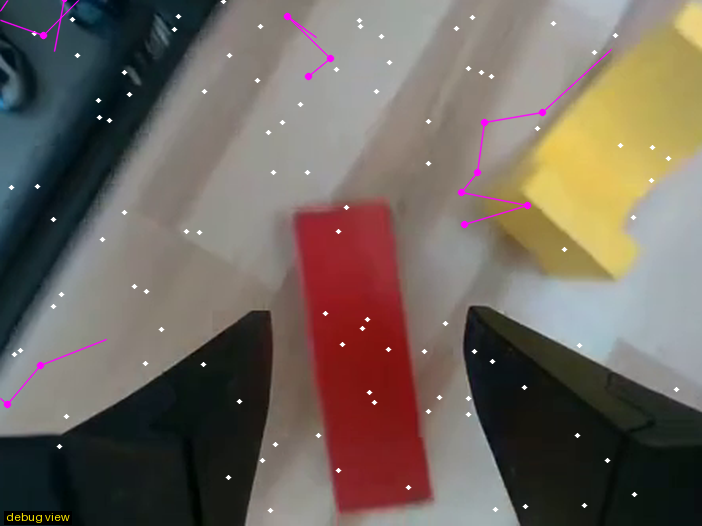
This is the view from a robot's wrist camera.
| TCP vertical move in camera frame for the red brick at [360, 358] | down |
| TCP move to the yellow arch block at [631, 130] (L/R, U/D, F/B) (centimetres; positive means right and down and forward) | (6.9, -3.7, 3.7) |
